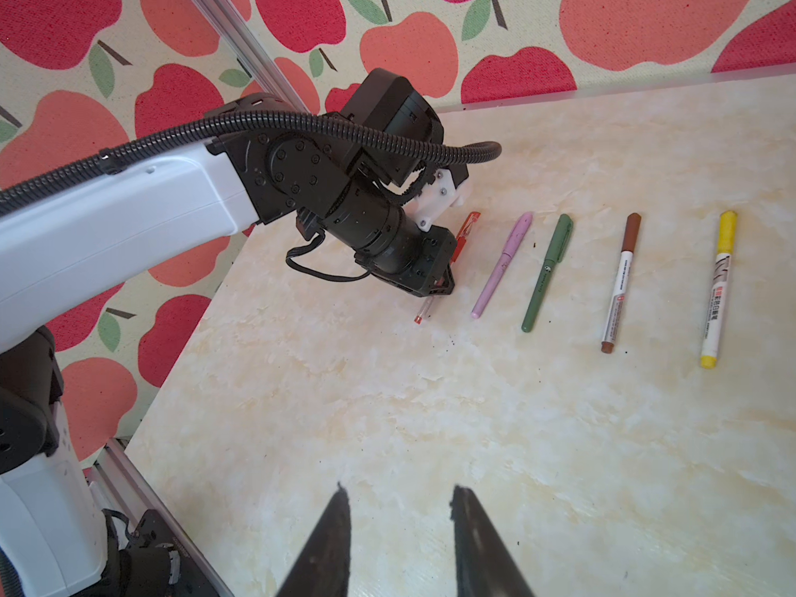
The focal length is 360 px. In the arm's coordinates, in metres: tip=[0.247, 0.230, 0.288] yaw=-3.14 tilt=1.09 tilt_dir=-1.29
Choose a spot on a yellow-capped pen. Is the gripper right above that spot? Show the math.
Yellow-capped pen: pixel (717, 288)
Spot straight below the gripper: (546, 527)
Gap right in the picture: about 0.179 m
Gap up in the picture: about 0.165 m
Picture right, in the arm's axes = (cos(yaw), sin(yaw)) = (cos(-3.14), sin(-3.14)) = (-1.000, -0.002)
Picture up, in the arm's axes = (-sin(yaw), cos(yaw)) = (0.002, -1.000)
Move = gap right * picture right + gap up * picture up = 0.179 * (-1.000, -0.002) + 0.165 * (0.002, -1.000) = (-0.179, -0.165) m
New position = tip + move = (0.247, 0.230) + (-0.179, -0.165) = (0.068, 0.065) m
Length of the move = sqrt((-0.179)^2 + (-0.165)^2) = 0.243 m
Lined up (within 0.02 m)? 0.243 >= 0.02, so no
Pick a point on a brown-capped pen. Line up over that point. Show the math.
Brown-capped pen: pixel (619, 283)
Spot straight below the gripper: (546, 527)
Gap right in the picture: about 0.110 m
Gap up in the picture: about 0.191 m
Picture right, in the arm's axes = (cos(yaw), sin(yaw)) = (cos(-3.14), sin(-3.14)) = (-1.000, -0.002)
Picture up, in the arm's axes = (-sin(yaw), cos(yaw)) = (0.002, -1.000)
Move = gap right * picture right + gap up * picture up = 0.110 * (-1.000, -0.002) + 0.191 * (0.002, -1.000) = (-0.110, -0.191) m
New position = tip + move = (0.247, 0.230) + (-0.110, -0.191) = (0.137, 0.039) m
Length of the move = sqrt((-0.110)^2 + (-0.191)^2) = 0.220 m
Lined up to begin with (within 0.02 m)? 0.220 >= 0.02, so no
